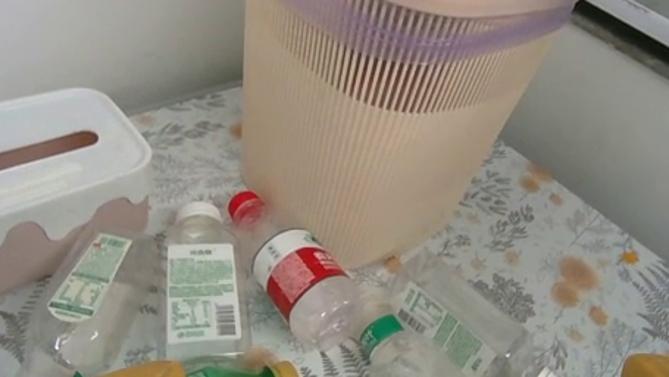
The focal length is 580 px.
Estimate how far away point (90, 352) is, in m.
0.393
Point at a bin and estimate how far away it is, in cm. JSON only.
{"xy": [366, 97], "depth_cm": 42.2}
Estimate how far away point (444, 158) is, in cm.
49.9
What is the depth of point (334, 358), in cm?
48.4
